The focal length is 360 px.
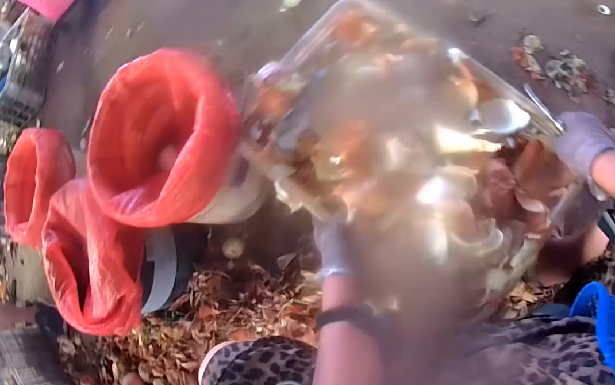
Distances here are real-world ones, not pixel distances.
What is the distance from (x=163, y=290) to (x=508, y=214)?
28.17 inches

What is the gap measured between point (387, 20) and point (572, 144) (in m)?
0.375

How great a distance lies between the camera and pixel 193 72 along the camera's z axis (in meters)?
0.549

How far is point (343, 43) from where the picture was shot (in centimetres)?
55.2

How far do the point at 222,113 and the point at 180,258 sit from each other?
1.293 feet

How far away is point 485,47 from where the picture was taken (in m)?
0.745

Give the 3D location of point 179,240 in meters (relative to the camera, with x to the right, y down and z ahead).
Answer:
(-0.306, 0.110, 0.789)

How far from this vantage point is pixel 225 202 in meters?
0.703

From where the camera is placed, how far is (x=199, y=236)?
0.833m

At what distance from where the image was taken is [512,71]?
70.7 cm

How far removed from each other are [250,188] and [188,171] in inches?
9.57

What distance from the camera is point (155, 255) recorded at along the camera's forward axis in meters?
0.688

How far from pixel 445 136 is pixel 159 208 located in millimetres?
439

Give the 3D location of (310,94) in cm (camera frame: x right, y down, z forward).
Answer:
(0.1, -15.2, 54.3)

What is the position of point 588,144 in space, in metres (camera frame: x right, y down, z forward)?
(0.340, -0.059, 0.331)

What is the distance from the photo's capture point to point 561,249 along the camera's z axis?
0.474m

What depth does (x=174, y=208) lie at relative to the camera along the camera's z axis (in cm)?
53.2
